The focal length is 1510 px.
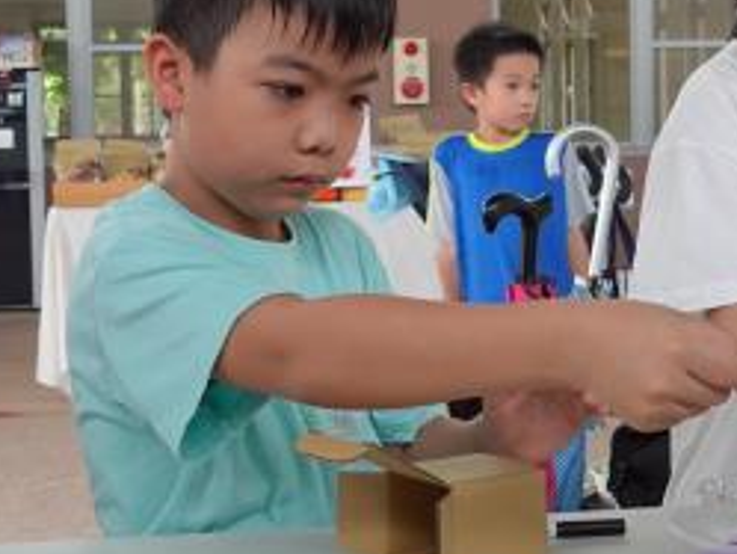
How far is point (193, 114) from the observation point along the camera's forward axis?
154 centimetres

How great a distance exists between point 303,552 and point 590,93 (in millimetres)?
8872

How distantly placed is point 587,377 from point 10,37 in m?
8.66

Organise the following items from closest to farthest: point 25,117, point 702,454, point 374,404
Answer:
point 374,404 < point 702,454 < point 25,117

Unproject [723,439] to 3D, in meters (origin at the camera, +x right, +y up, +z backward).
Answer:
(0.46, -0.21, -1.91)

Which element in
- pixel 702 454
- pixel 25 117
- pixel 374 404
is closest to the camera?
pixel 374 404

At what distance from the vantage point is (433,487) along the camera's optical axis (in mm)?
1322

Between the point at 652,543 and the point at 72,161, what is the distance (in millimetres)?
5084

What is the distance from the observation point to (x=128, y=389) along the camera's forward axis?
1.41 m

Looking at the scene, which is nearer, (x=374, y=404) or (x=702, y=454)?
(x=374, y=404)

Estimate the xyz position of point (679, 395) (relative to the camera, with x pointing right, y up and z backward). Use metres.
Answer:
(0.25, -0.09, -1.19)

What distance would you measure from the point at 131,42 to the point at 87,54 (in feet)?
0.93

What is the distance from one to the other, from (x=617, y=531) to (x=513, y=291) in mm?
2744

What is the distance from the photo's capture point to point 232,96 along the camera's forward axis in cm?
150

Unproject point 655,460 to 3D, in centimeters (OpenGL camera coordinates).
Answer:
(56, -35, -290)

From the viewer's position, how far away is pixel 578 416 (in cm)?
141

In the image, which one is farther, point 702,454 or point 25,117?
point 25,117

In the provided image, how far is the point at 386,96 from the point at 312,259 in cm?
781

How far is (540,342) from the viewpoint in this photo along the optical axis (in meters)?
1.25

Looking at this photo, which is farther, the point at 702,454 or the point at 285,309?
the point at 702,454

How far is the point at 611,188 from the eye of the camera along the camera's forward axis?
11.6 ft

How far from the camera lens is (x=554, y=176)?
4219 millimetres

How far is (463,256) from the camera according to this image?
14.4 ft
